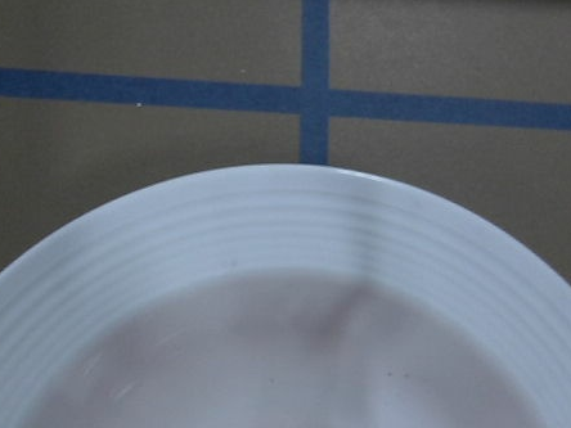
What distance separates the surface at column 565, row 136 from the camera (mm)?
200mm.

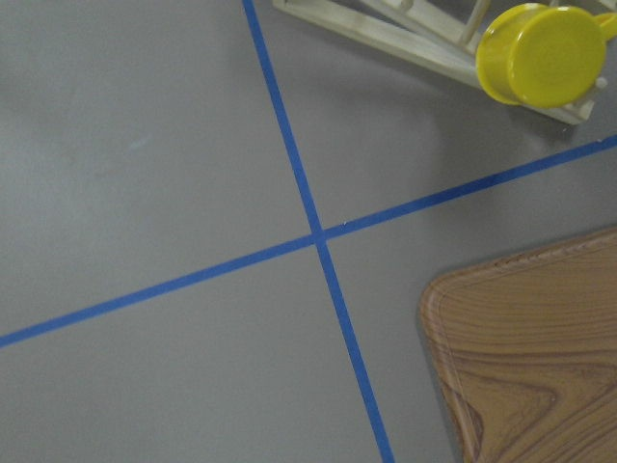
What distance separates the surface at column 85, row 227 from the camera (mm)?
429mm.

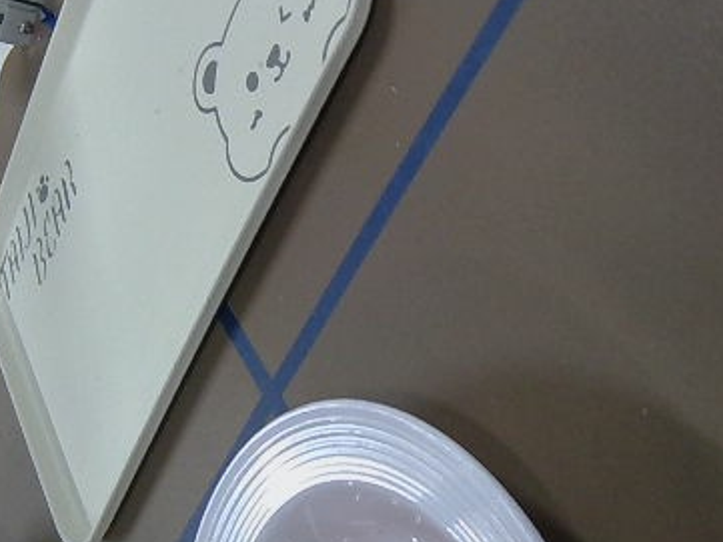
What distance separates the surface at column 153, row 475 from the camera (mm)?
489mm.

